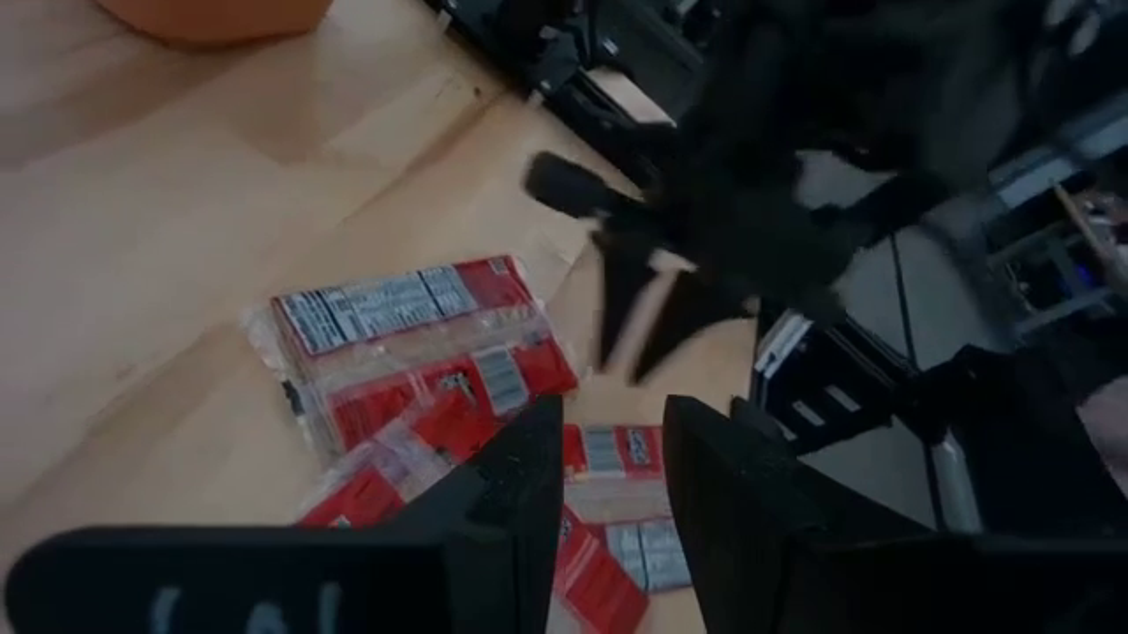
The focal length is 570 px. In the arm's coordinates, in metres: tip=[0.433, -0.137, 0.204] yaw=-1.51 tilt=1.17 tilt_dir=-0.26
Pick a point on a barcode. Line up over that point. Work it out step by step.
Barcode: at (506, 390)
Where the gripper would land: (299, 628)
Gap right in the image ≈ 0.074 m
Gap up in the image ≈ 0.134 m
Image right, in the arm's axes = (cos(yaw), sin(yaw)) = (cos(-1.51), sin(-1.51)) = (0.061, -0.998)
Image up, in the arm's axes = (-sin(yaw), cos(yaw)) = (0.998, 0.061)
Move = gap right · image right + gap up · image up = 0.074 · (0.061, -0.998) + 0.134 · (0.998, 0.061) = (0.138, -0.066) m
New position = tip + move = (0.433, -0.137) + (0.138, -0.066) = (0.571, -0.203) m
Length of the move = √(0.138² + (-0.066)²) = 0.153 m
Lined up already (within 0.02 m)? 0.153 ≥ 0.02, so no
